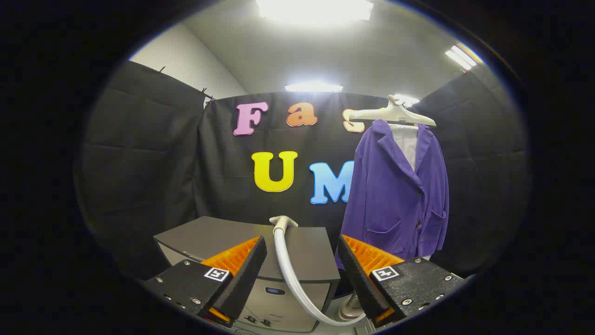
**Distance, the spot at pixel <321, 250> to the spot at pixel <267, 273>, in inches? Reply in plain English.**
The vector from the spot at pixel <321, 250> to the spot at pixel <267, 273> has a length of 6.5 inches.

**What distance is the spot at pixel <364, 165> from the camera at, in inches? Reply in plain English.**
From the viewpoint of this photo, the spot at pixel <364, 165> is 17.4 inches away.

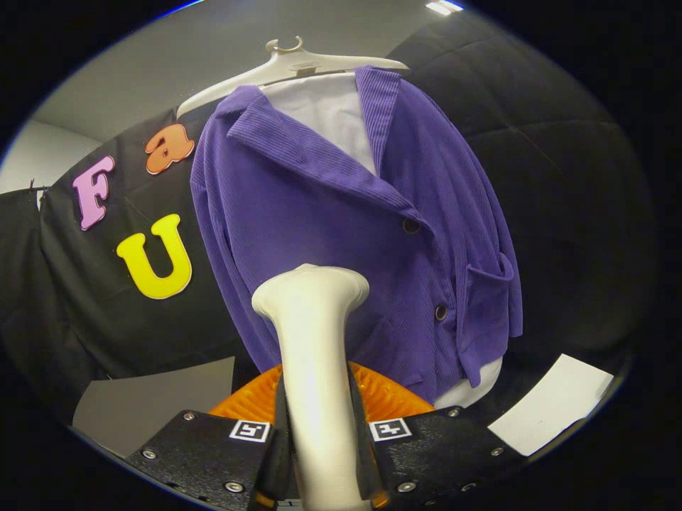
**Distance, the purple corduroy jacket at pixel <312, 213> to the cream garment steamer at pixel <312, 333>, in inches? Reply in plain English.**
The vector from the purple corduroy jacket at pixel <312, 213> to the cream garment steamer at pixel <312, 333> has a length of 6.1 inches.

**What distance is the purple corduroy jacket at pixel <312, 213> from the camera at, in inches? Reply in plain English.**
From the viewpoint of this photo, the purple corduroy jacket at pixel <312, 213> is 9.4 inches away.

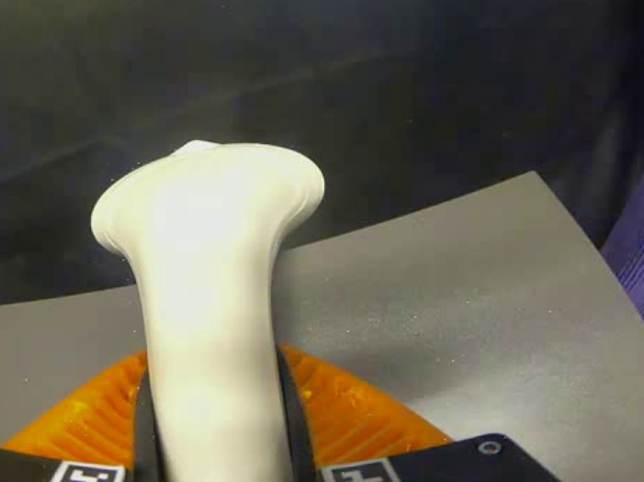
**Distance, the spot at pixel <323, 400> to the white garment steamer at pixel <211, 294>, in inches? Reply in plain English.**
The vector from the spot at pixel <323, 400> to the white garment steamer at pixel <211, 294> has a length of 1.8 inches.

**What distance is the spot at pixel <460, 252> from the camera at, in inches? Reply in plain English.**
From the viewpoint of this photo, the spot at pixel <460, 252> is 7.9 inches away.

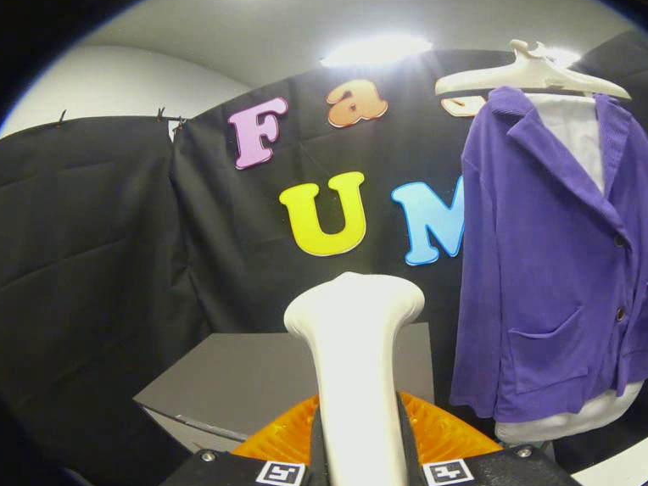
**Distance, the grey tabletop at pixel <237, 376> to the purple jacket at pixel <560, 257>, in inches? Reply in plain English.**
The vector from the grey tabletop at pixel <237, 376> to the purple jacket at pixel <560, 257> has a length of 21.4 inches.

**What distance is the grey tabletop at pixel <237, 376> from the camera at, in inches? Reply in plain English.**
From the viewpoint of this photo, the grey tabletop at pixel <237, 376> is 16.1 inches away.

